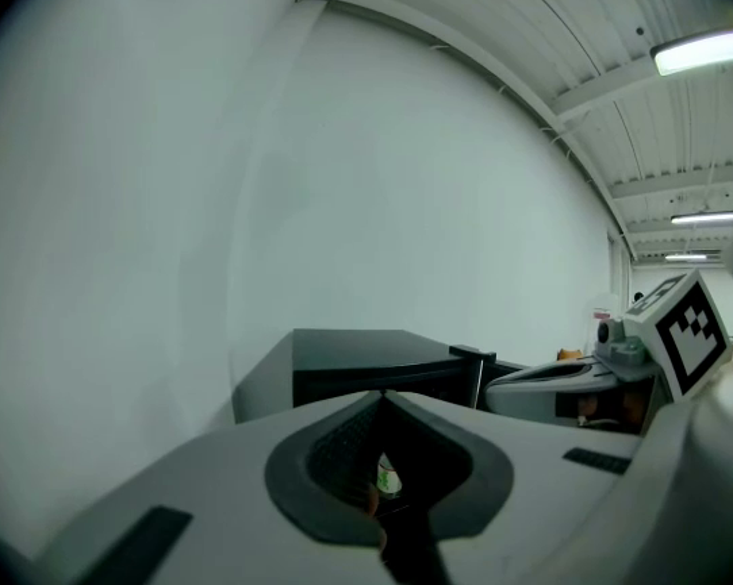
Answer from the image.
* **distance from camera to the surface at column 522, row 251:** 0.960 m
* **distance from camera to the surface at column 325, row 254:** 0.627 m
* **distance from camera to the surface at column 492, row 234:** 0.870 m
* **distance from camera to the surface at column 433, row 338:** 0.769 m
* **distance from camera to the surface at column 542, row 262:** 1.045 m
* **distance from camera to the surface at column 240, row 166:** 0.482 m
